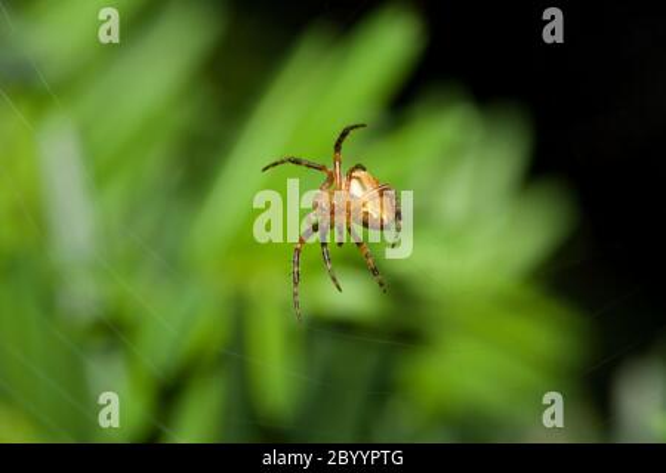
the spider seen at (351, 209) camera distance:
12.8 cm.
dist the spider seen at (351, 209) to the spot at pixel (24, 220):
3.7 cm.
distance camera to the spot at pixel (102, 102):
10.3 cm.
